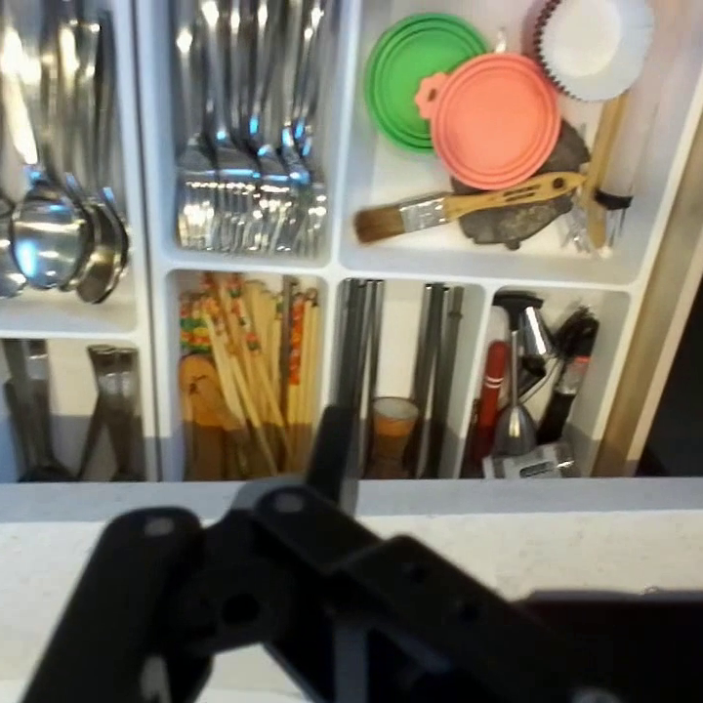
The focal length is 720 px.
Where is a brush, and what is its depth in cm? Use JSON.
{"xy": [421, 213], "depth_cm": 53.1}
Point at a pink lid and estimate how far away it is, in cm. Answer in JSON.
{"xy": [490, 108], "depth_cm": 49.8}
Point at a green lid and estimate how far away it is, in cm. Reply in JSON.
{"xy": [430, 42], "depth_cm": 48.4}
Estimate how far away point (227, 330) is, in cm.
55.4
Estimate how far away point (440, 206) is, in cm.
52.9
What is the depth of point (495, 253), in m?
0.561
